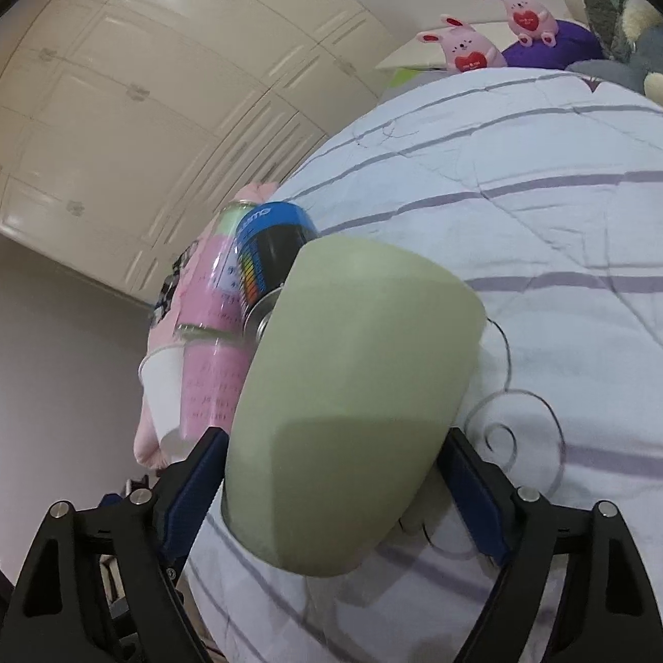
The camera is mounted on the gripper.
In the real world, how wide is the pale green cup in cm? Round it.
~7 centimetres.
